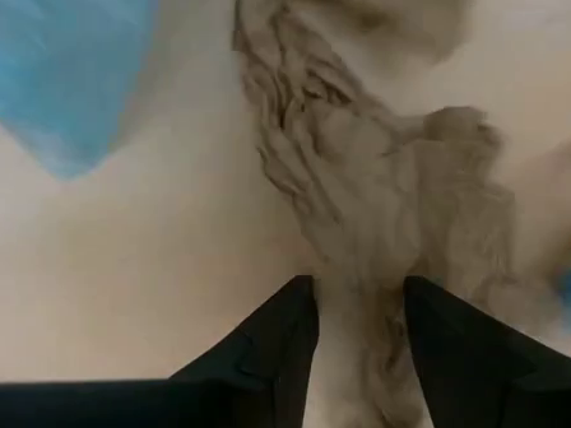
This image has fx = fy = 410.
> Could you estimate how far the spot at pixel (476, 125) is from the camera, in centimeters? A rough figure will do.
Around 10 cm.
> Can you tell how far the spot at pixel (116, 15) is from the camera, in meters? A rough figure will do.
Around 0.08 m.
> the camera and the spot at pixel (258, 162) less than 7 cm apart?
Nope.
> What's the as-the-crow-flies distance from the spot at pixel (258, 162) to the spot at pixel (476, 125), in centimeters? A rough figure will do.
Around 6 cm.
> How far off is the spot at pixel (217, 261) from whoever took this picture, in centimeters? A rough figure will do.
Around 11 cm.
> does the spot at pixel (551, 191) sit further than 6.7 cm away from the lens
Yep.
